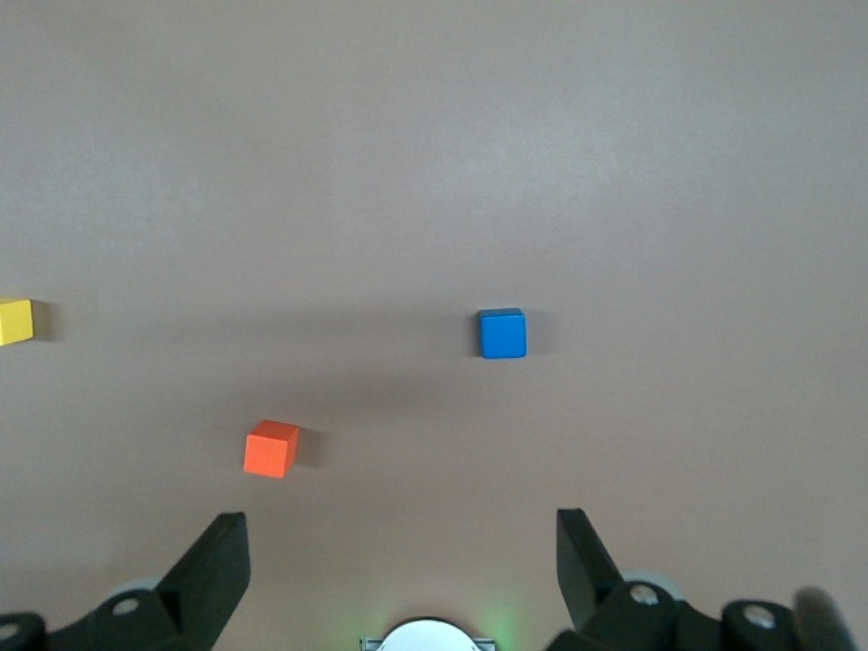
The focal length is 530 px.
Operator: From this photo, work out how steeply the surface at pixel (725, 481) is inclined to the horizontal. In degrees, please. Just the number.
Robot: 0
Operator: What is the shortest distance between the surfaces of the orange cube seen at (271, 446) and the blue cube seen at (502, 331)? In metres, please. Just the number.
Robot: 0.253
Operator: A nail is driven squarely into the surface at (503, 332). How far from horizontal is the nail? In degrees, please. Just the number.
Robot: 85
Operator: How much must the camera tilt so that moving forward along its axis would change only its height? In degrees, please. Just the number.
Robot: 11
